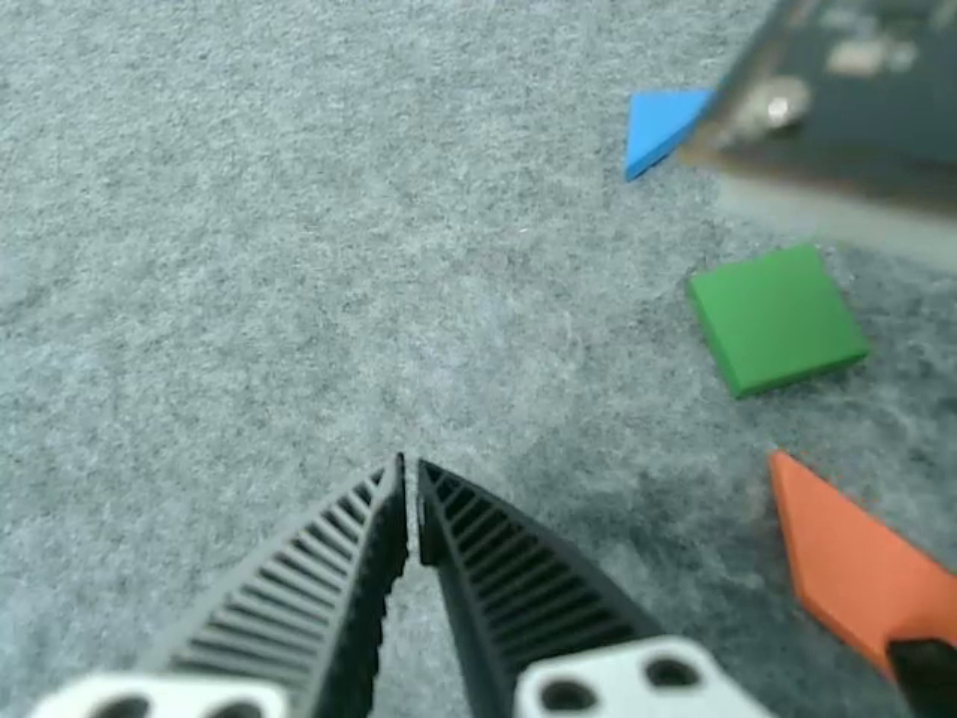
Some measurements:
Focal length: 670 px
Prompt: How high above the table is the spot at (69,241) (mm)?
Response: Approximately 0 millimeters.

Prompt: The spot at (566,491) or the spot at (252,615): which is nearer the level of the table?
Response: The spot at (566,491).

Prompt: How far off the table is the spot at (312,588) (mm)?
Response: Approximately 87 millimeters.

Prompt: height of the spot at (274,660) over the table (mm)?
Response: Approximately 95 millimeters.

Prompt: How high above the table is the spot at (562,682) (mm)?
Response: Approximately 98 millimeters.

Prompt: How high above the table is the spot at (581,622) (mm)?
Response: Approximately 86 millimeters.

